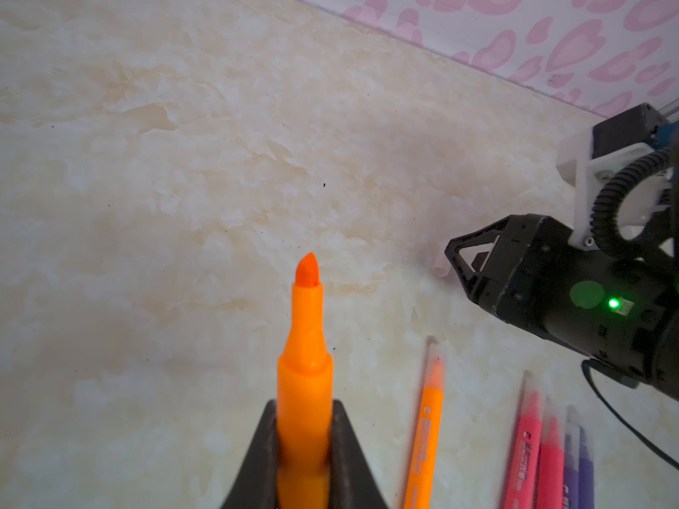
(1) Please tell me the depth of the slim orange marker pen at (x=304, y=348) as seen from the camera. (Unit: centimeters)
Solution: 7.0
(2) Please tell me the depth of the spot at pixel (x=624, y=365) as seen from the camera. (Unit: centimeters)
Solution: 16.4
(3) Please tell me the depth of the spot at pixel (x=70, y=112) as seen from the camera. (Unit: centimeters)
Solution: 20.1
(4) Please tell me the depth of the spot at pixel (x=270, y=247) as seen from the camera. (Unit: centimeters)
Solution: 23.6
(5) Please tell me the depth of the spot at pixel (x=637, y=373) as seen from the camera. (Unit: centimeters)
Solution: 16.1
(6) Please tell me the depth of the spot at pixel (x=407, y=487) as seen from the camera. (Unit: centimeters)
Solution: 22.1
